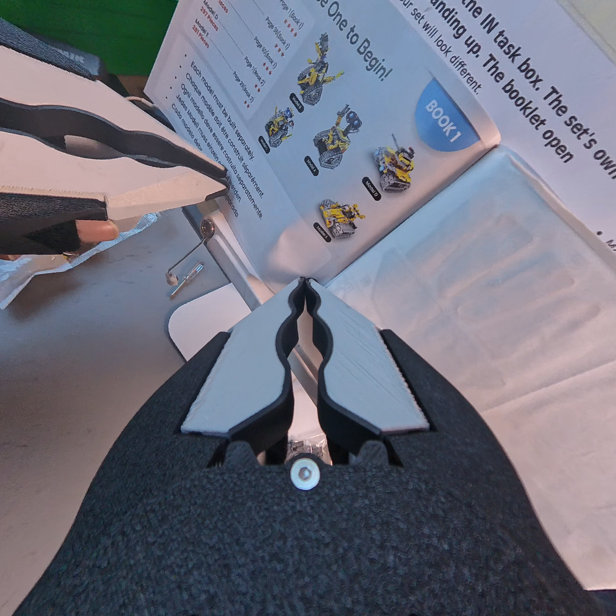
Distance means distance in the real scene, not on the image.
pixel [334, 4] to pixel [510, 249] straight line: 5.3 inches
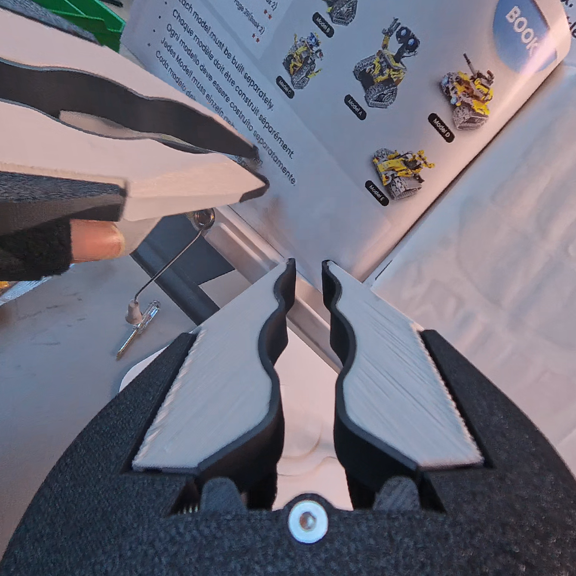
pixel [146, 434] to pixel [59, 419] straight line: 8.3 inches
